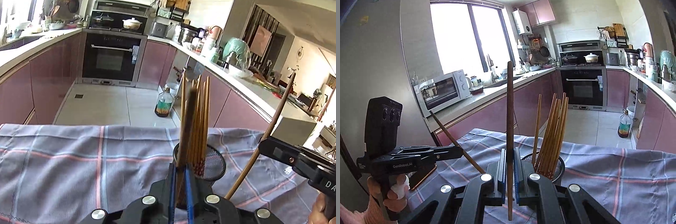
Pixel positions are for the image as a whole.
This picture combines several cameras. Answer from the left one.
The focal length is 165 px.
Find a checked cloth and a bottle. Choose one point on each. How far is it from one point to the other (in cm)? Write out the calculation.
Checked cloth: at (58, 167), depth: about 23.9 cm
Bottle: at (163, 107), depth: about 182.7 cm
Difference in the image plane: about 29.3 cm
Depth difference = 182.7 - 23.9 = 158.8 cm
Total distance = sqrt(difference in the image plane^2 + depth difference^2) = sqrt(29.3^2 + 158.8^2) = 161.5 cm
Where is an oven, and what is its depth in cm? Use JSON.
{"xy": [113, 60], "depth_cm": 197.7}
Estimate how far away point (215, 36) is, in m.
1.563
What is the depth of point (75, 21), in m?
1.625
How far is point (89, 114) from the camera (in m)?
1.526
